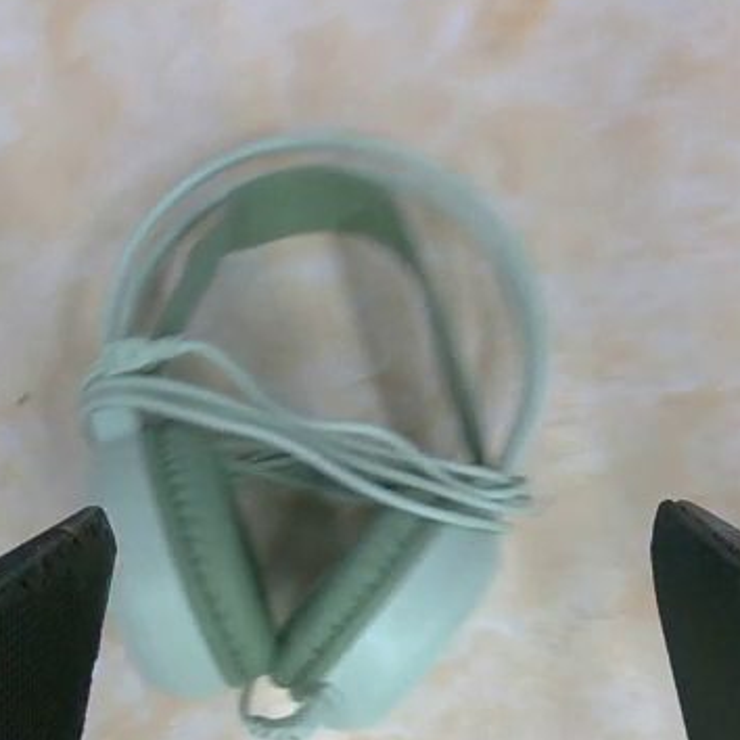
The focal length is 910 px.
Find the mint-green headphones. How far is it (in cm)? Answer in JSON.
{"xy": [187, 437], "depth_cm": 30.6}
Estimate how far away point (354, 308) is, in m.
0.395
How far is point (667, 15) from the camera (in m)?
0.425
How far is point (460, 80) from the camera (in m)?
0.407
